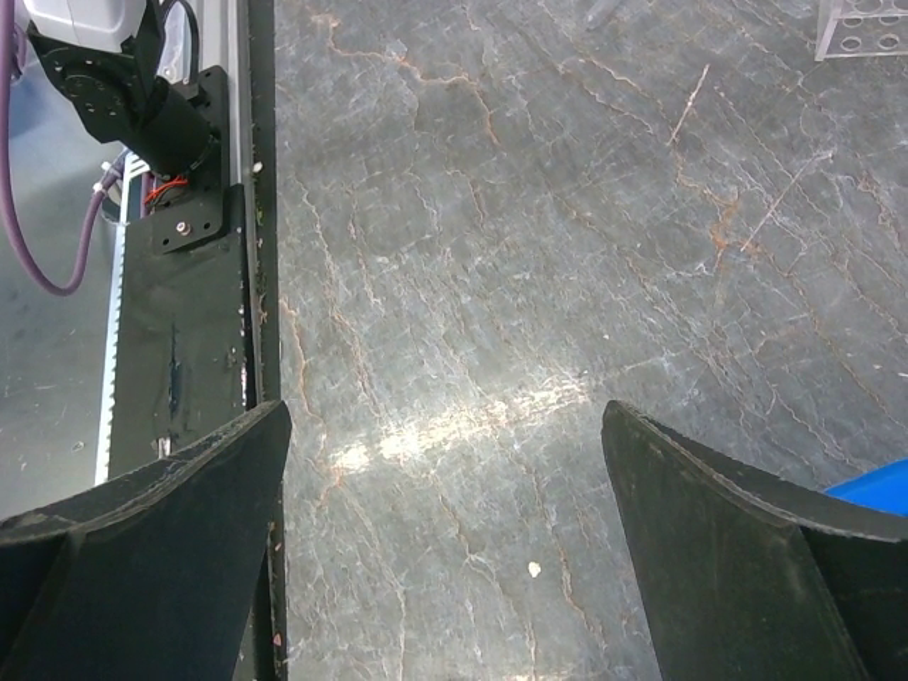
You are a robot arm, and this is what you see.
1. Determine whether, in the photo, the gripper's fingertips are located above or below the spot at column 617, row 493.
The gripper's fingertips appear above the spot at column 617, row 493 in the photo.
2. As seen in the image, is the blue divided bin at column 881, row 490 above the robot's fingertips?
No.
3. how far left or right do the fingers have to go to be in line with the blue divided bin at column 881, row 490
15.1 centimeters to the right, roughly.
